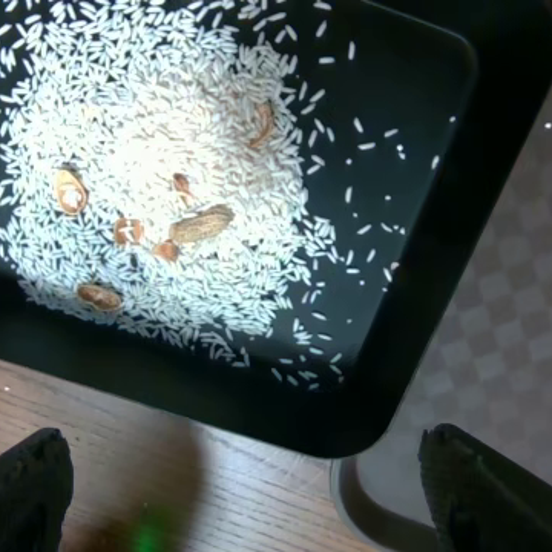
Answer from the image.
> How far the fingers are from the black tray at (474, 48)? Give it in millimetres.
about 183 mm
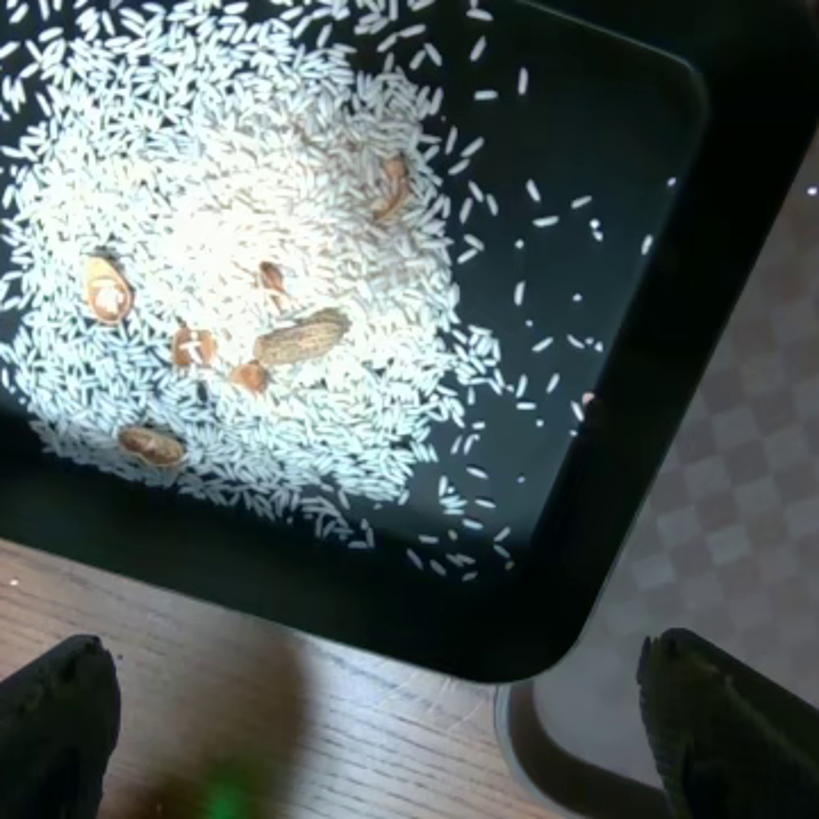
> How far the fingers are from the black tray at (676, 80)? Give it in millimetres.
about 180 mm
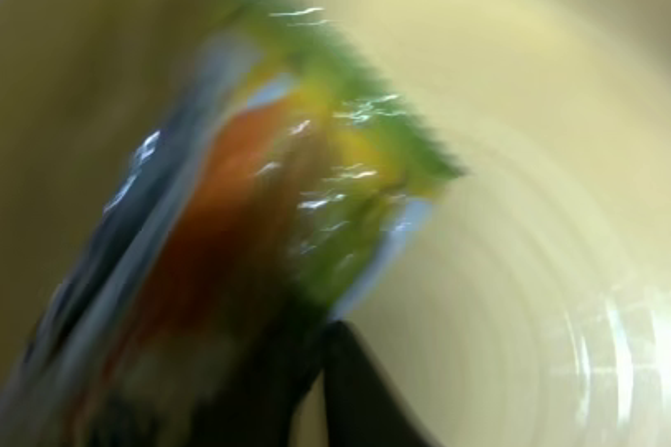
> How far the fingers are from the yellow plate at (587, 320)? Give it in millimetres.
about 54 mm
